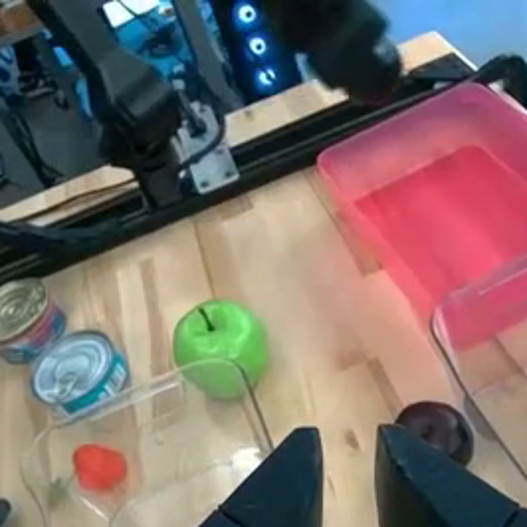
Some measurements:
The vertical direction in the picture that takes the pink bin seen at (462, 187) to the green apple is down.
To reach the green apple, the pink bin seen at (462, 187) would have to move horizontally in the image, toward the left.
